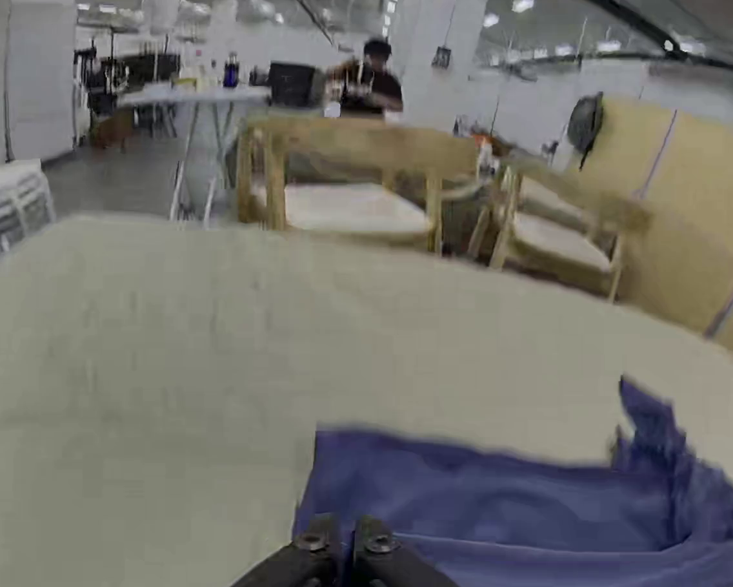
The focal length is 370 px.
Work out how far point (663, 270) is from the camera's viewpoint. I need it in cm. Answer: 159.9 centimetres
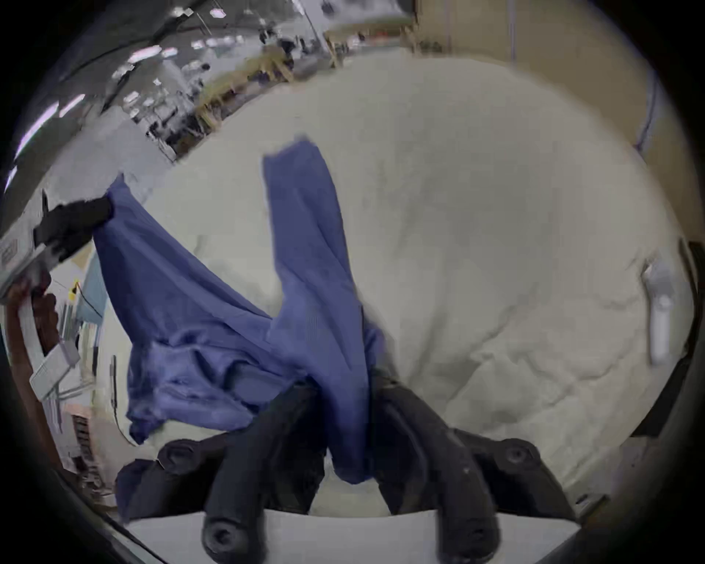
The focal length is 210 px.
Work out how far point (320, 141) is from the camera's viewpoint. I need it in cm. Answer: 25.4 centimetres
